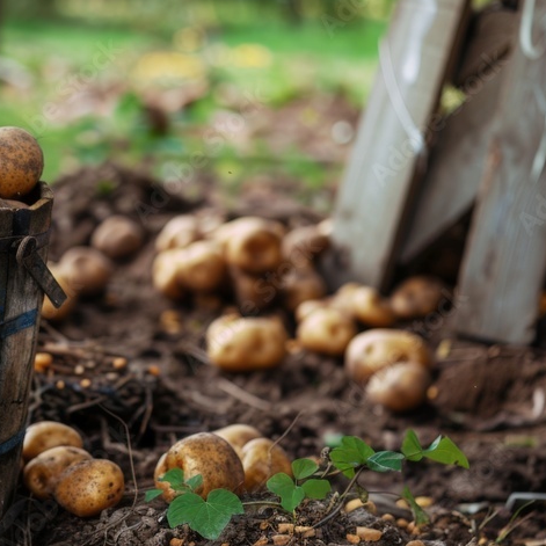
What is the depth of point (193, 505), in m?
2.721
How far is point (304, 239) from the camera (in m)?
5.516
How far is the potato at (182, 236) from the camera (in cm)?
573.0
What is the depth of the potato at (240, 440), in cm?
357.2
